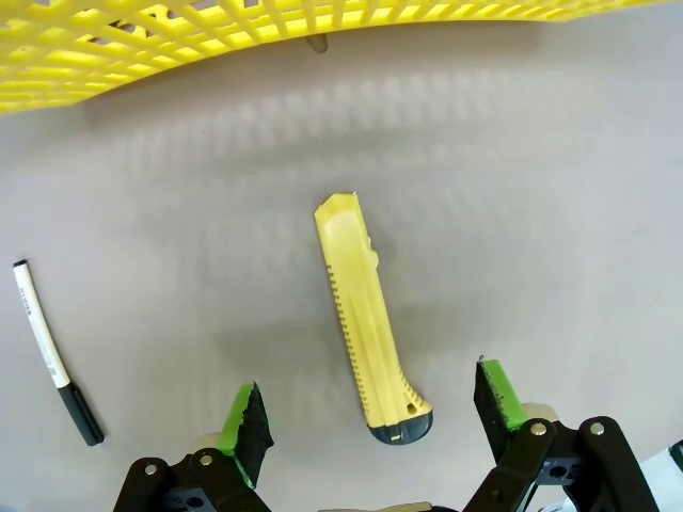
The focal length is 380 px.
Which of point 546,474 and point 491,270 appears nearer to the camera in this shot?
point 546,474

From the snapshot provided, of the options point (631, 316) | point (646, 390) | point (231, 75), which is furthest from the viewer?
point (646, 390)

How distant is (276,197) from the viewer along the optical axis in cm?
18.6

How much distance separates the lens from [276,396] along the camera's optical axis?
218mm

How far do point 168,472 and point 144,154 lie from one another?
15.7 centimetres

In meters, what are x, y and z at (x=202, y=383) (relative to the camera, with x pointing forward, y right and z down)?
(0.215, -0.087, 0.066)

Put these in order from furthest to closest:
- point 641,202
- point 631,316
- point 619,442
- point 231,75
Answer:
1. point 631,316
2. point 641,202
3. point 231,75
4. point 619,442

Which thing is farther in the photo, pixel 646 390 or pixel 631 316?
pixel 646 390

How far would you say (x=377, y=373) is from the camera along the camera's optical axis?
20.2cm

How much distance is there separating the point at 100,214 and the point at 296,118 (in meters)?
0.12

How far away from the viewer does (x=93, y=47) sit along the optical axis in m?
0.09

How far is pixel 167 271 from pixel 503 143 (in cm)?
19.1

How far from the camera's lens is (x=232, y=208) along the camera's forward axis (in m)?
0.19

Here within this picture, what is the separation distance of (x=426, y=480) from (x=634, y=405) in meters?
0.18

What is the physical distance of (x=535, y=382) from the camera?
0.736 feet

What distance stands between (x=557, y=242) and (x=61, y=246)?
29.2 cm

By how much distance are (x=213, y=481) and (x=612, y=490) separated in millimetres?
98

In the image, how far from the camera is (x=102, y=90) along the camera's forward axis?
0.510 feet

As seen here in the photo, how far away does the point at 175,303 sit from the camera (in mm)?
200

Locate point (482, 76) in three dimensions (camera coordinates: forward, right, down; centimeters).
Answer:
(17.1, 7.0, -10.1)

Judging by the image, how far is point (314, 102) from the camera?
0.568 feet

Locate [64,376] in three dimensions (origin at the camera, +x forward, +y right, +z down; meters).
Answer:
(0.206, -0.191, 0.069)

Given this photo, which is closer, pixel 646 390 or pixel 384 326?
pixel 384 326
